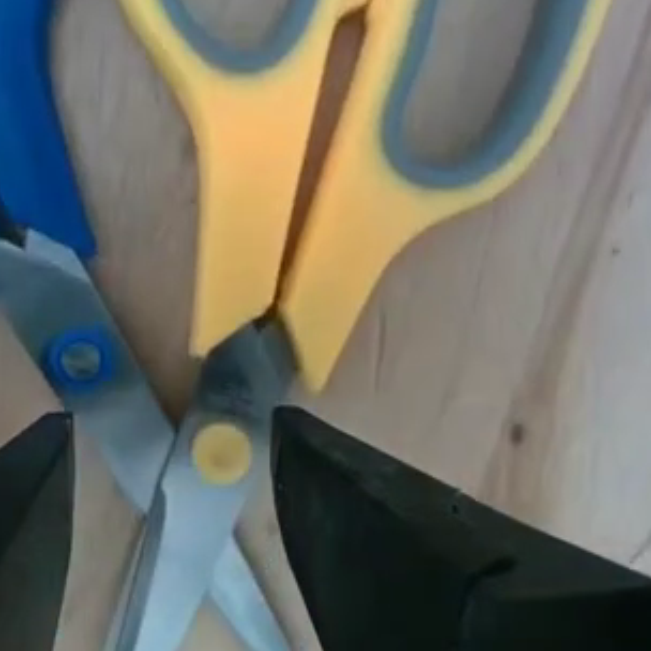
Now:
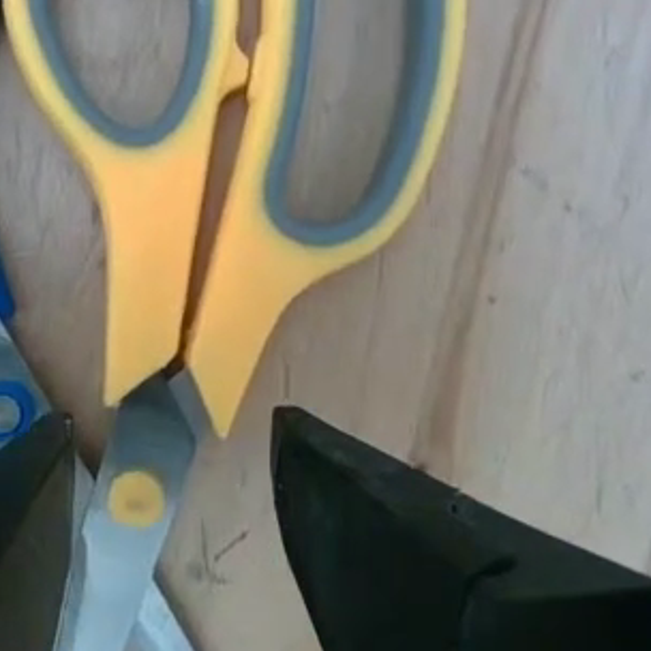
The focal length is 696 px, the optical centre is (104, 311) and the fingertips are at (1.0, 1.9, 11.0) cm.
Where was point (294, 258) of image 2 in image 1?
[407, 201]
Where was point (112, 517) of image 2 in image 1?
[195, 472]
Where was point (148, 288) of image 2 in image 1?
[245, 229]
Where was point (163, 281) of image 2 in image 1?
[262, 223]
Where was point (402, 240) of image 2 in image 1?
[524, 184]
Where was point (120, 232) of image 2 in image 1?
[217, 166]
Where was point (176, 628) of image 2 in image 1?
[252, 583]
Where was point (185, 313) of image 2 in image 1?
[283, 259]
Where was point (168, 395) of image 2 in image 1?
[256, 348]
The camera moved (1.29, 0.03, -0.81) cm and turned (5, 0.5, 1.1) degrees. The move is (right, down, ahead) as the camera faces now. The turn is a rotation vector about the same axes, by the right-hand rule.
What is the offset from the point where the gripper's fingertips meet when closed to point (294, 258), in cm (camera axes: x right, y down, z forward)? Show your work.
In image 1: (407, 201)
Lens distortion: small
Corrected for the turn = (407, 201) rotated by (-5, -0.5, -1.1) degrees = (395, 257)
Parallax in x = 395 - 294 = 101 px
Pixels from centre = 395 - 104 = 291 px
Depth = (focal length * move right - pixels from centre * move ahead) / parallax = (696 * 1.29 - 291 * (-0.81)) / 101 = (897.84 - (-235.71)) / 101 = 1133.55 / 101 = 11.2 cm
Right of the camera = (x - centre x) * depth / focal length = (294 - 104) * 11.2 / 696 = 3.1 cm
Down from the camera = (y - centre y) * depth / focal length = (258 - 311) * 11.2 / 696 = -0.9 cm
Offset = (right, down, depth) - fingertips = (3.1, -0.9, 11.2) - (1.0, 1.9, 11.0) = (2.1, -2.8, 0.2) cm
Between the fingers? no
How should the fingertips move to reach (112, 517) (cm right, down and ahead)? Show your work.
In image 1: (195, 472)
Lens distortion: small
Corrected for the turn = (195, 472) rotated by (-5, -0.5, -1.1) degrees = (195, 535)
Parallax in x = 195 - 112 = 83 px
Pixels from centre = 195 - 104 = 91 px
Depth = (focal length * move right - pixels from centre * move ahead) / parallax = (696 * 1.29 - 91 * (-0.81)) / 83 = (897.84 - (-73.71)) / 83 = 971.55 / 83 = 11.7 cm
Right of the camera = (x - centre x) * depth / focal length = (112 - 104) * 11.7 / 696 = 0.1 cm
Down from the camera = (y - centre y) * depth / focal length = (517 - 311) * 11.7 / 696 = 3.5 cm
Offset = (right, down, depth) - fingertips = (0.1, 3.5, 11.7) - (1.0, 1.9, 11.0) = (-0.9, 1.6, 0.7) cm
Between the fingers? maybe
